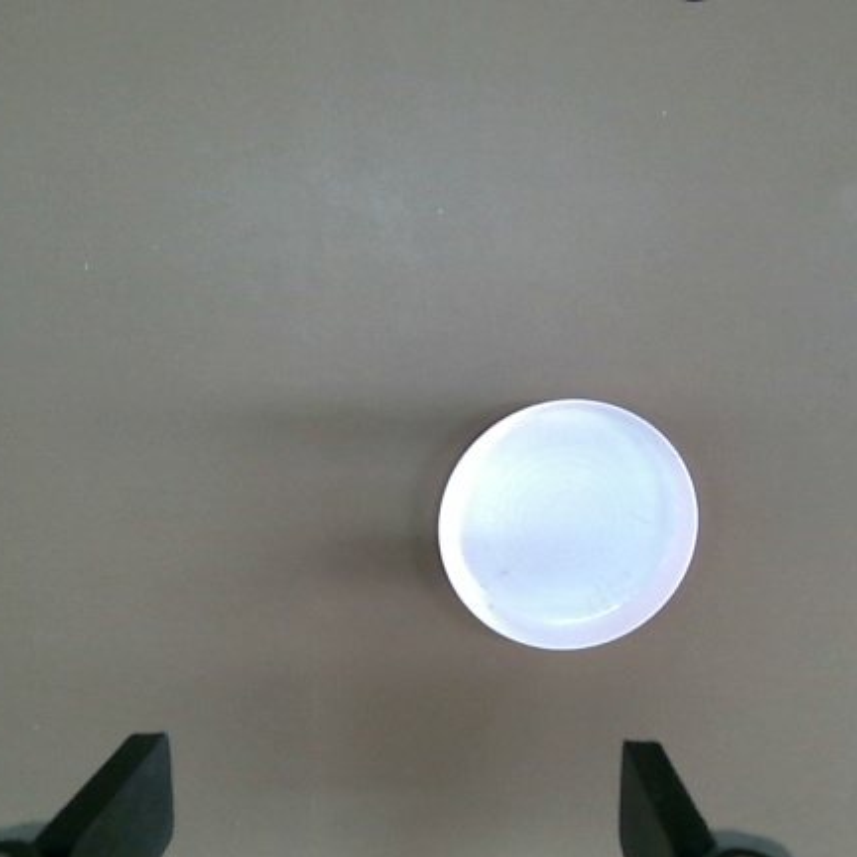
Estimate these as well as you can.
Edge to edge, how wide is the white plate?
(A) 19 cm
(B) 10 cm
-> (A) 19 cm
What depth does the camera see the white plate at?
(A) 38 cm
(B) 56 cm
-> (B) 56 cm
